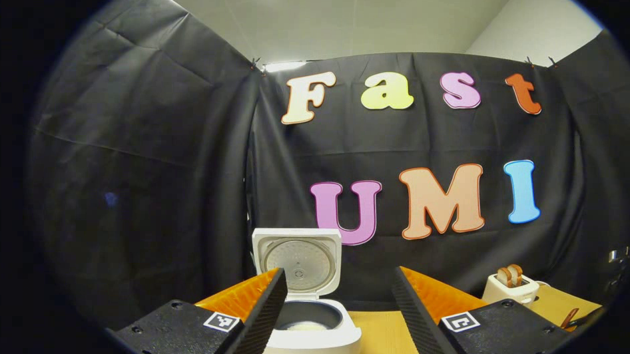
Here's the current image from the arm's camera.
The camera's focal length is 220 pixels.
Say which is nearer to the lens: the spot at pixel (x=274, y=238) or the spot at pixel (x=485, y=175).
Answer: the spot at pixel (x=274, y=238)
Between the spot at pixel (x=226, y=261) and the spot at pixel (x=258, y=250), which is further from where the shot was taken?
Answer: the spot at pixel (x=226, y=261)
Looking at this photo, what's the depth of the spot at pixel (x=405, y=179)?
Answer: about 76.4 cm
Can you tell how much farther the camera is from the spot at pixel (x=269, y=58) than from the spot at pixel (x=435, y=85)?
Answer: about 41.4 cm
